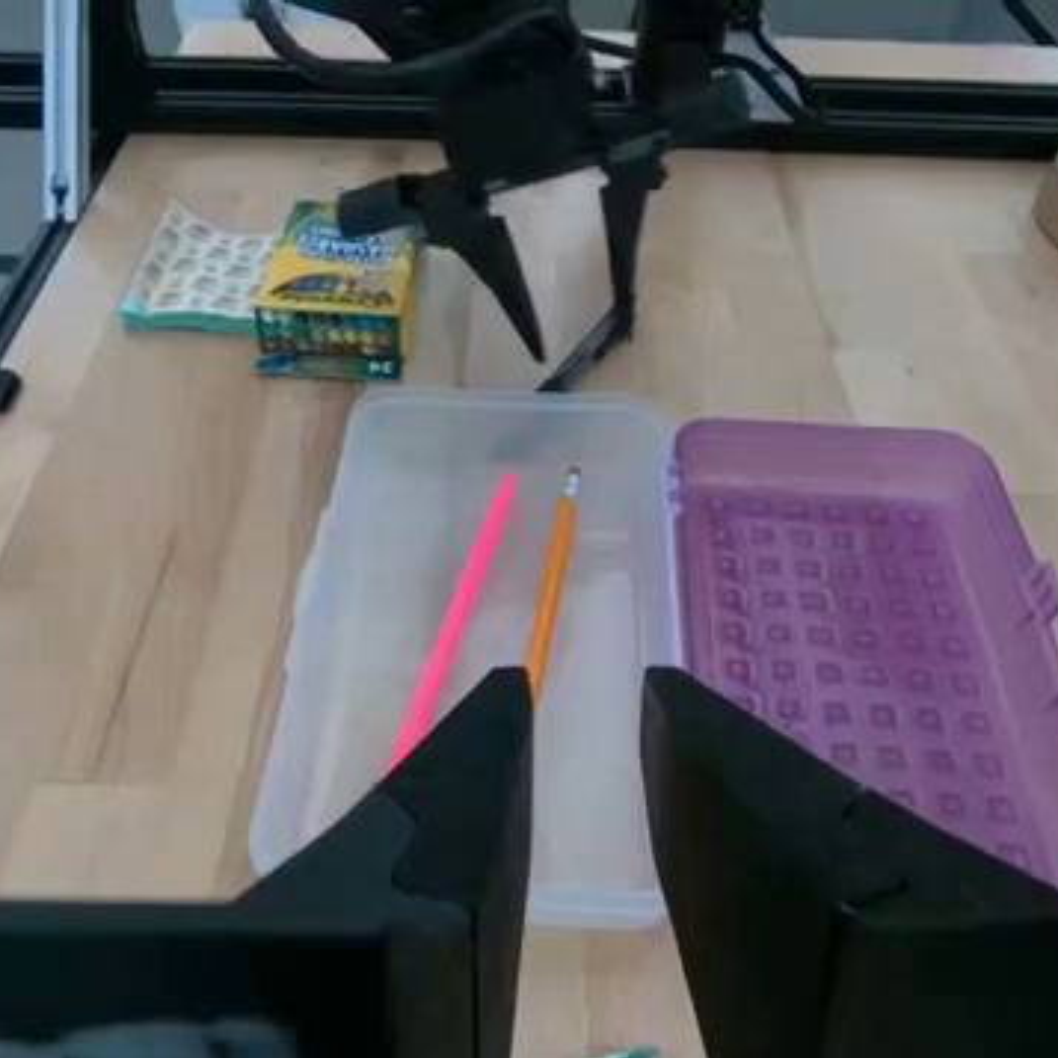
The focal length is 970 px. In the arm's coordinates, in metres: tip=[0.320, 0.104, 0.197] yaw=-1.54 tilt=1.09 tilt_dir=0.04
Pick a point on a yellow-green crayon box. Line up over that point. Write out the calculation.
Yellow-green crayon box: at (330, 288)
Going straight down, the gripper lands: below the picture
Error right in the picture ≈ -0.090 m
Error up in the picture ≈ 0.346 m
Picture right, in the arm's axes = (cos(yaw), sin(yaw)) = (cos(-1.54), sin(-1.54)) = (0.031, -1.000)
Picture up, in the arm's axes = (-sin(yaw), cos(yaw)) = (1.000, 0.031)
Move = error right × picture right + error up × picture up = -0.090 × (0.031, -1.000) + 0.346 × (1.000, 0.031) = (0.343, 0.101) m
New position = tip + move = (0.320, 0.104) + (0.343, 0.101) = (0.663, 0.205) m
Distance to move = √(0.343² + 0.101²) = 0.358 m
Lined up to begin with (within 0.02 m)? 0.358 ≥ 0.02, so no
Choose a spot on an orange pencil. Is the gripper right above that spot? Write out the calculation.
Orange pencil: at (552, 582)
Going straight down, the gripper lands: below the picture
Error right in the picture ≈ 0.012 m
Error up in the picture ≈ 0.184 m
Picture right, in the arm's axes = (cos(yaw), sin(yaw)) = (cos(-1.54), sin(-1.54)) = (0.031, -1.000)
Picture up, in the arm's axes = (-sin(yaw), cos(yaw)) = (1.000, 0.031)
Move = error right × picture right + error up × picture up = 0.012 × (0.031, -1.000) + 0.184 × (1.000, 0.031) = (0.184, -0.006) m
New position = tip + move = (0.320, 0.104) + (0.184, -0.006) = (0.504, 0.098) m
Distance to move = √(0.184² + (-0.006)²) = 0.184 m
Lined up (within 0.02 m)? 0.184 ≥ 0.02, so no
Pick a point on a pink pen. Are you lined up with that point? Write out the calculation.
Pink pen: at (460, 617)
Going straight down, the gripper lands: below the picture
Error right in the picture ≈ -0.024 m
Error up in the picture ≈ 0.168 m
Picture right, in the arm's axes = (cos(yaw), sin(yaw)) = (cos(-1.54), sin(-1.54)) = (0.031, -1.000)
Picture up, in the arm's axes = (-sin(yaw), cos(yaw)) = (1.000, 0.031)
Move = error right × picture right + error up × picture up = -0.024 × (0.031, -1.000) + 0.168 × (1.000, 0.031) = (0.167, 0.029) m
New position = tip + move = (0.320, 0.104) + (0.167, 0.029) = (0.487, 0.133) m
Distance to move = √(0.167² + 0.029²) = 0.169 m
Lined up (within 0.02 m)? 0.169 ≥ 0.02, so no
